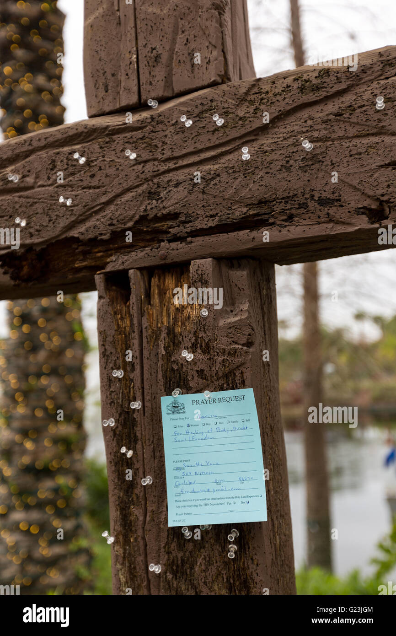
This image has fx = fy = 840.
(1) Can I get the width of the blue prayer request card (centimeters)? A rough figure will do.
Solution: 10 cm
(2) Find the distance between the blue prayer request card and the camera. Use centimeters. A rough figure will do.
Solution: 90 cm
